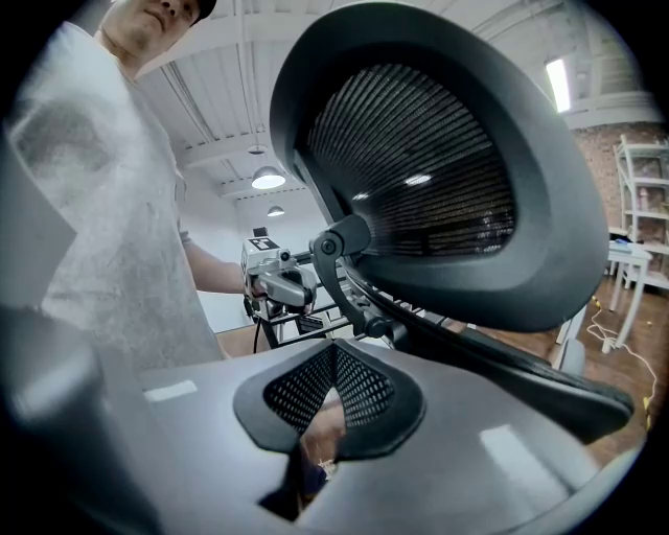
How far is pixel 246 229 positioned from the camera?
5.255 m

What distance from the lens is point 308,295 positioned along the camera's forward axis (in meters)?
0.231

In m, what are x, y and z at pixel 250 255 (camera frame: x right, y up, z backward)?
(-0.161, 0.015, -0.276)

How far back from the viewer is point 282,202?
555.0 cm

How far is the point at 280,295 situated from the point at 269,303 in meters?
0.066

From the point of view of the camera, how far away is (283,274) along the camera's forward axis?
28.7 centimetres

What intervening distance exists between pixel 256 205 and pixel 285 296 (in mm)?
6159

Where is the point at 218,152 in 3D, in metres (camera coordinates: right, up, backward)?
(-1.863, 1.778, -1.853)

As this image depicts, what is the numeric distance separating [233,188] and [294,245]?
2.979 m

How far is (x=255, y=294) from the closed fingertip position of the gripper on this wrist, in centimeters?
24.1

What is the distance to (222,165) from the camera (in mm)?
2589

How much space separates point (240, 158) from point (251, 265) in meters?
3.642

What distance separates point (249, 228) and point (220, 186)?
2.073 m

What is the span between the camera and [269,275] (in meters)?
0.271

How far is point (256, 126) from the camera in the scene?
1825 millimetres

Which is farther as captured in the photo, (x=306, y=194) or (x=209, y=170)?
(x=306, y=194)

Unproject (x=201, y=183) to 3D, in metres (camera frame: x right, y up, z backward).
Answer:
(-2.796, 1.666, -2.471)

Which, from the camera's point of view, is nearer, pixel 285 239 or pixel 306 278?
pixel 306 278

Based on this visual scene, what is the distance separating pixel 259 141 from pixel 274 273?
290.2cm

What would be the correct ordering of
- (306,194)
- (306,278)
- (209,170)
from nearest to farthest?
(306,278) < (209,170) < (306,194)

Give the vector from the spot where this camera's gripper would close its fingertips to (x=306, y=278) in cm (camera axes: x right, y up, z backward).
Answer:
(-4.4, 2.7, -16.5)

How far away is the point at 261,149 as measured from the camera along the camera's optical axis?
1756 millimetres

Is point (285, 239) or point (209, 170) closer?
point (209, 170)

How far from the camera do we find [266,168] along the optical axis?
1.860 m

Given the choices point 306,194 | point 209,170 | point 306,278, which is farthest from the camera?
point 306,194
